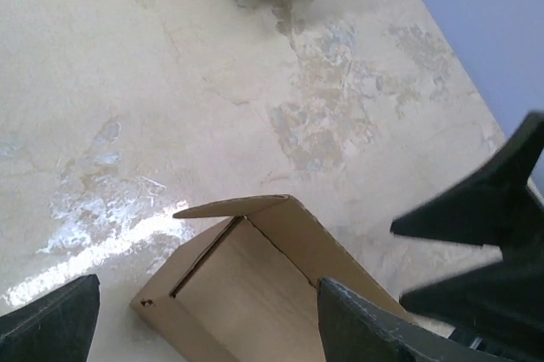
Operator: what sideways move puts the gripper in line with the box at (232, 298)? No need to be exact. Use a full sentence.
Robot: The left/right displacement of the box at (232, 298) relative to the tool tip is 11 mm to the right.
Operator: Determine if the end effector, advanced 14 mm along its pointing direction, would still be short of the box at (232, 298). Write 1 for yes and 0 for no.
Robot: 1
